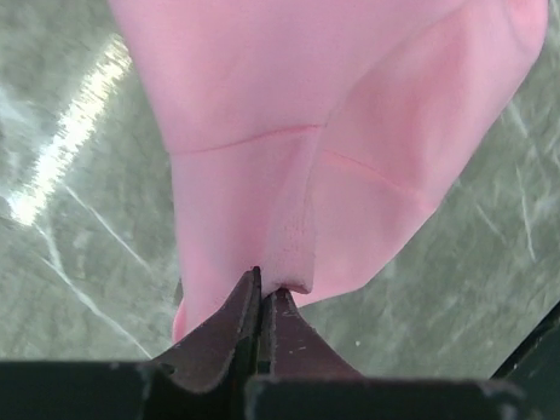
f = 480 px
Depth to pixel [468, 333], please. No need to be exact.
24 cm
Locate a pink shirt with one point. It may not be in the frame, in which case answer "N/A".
[264, 56]
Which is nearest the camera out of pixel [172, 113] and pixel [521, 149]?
pixel [172, 113]
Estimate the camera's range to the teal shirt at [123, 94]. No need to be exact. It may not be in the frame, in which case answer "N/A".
N/A
